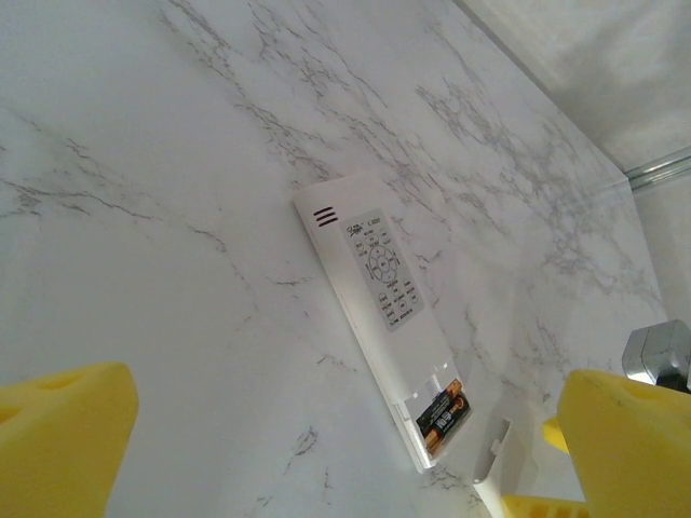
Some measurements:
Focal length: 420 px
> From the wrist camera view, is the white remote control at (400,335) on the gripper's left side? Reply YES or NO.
NO
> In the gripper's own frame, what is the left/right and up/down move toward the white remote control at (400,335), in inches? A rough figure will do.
right 1, down 3
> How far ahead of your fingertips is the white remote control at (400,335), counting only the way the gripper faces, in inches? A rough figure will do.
4
